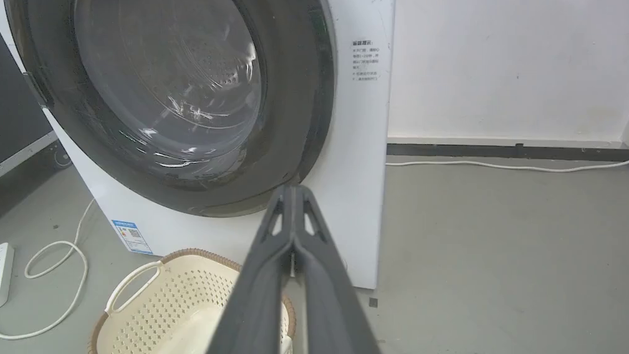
Looking at pixel (303, 135) and pixel (497, 15), what sits nearer the lens is pixel (303, 135).
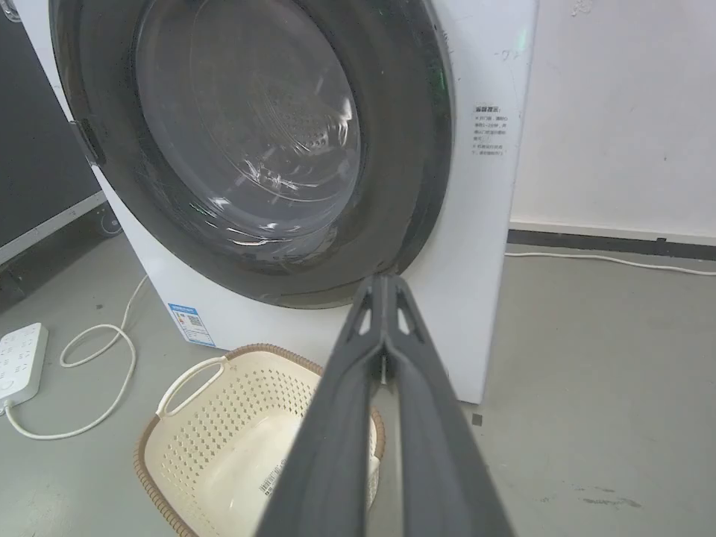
Looking at pixel (233, 61) and pixel (445, 336), what sits nearer the lens is pixel (233, 61).
